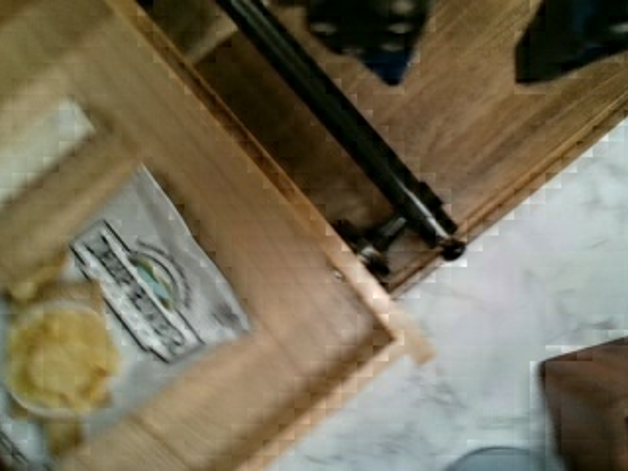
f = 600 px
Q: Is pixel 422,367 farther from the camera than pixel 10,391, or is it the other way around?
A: It's pixel 422,367.
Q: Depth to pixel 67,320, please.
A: 382mm, roughly.
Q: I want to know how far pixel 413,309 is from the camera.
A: Roughly 435mm from the viewpoint.
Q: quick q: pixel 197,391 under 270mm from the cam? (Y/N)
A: N
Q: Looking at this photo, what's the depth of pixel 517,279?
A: 431mm from the camera.
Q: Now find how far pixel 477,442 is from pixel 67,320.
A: Somewhere around 290mm.
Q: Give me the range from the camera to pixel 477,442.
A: I'd say 432mm.
